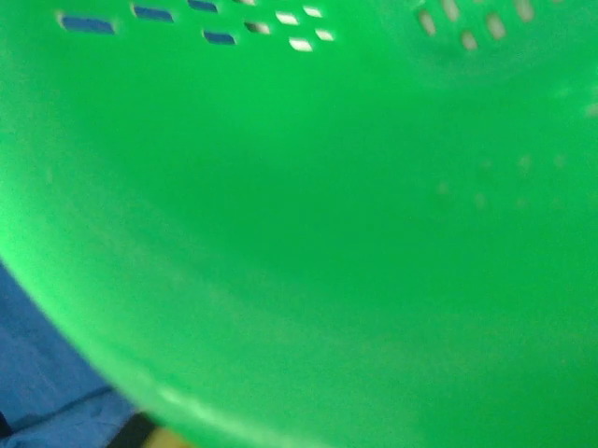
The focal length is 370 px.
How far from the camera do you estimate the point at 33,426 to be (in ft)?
1.059
